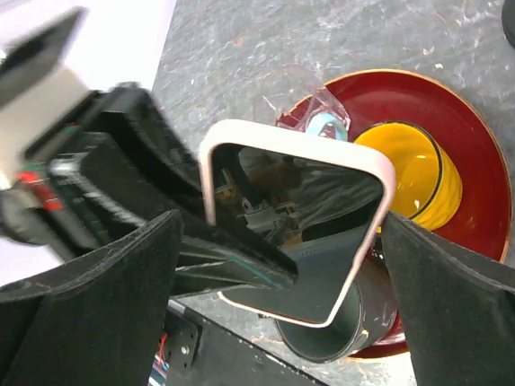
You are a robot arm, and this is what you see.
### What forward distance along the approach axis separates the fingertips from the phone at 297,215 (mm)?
7 mm

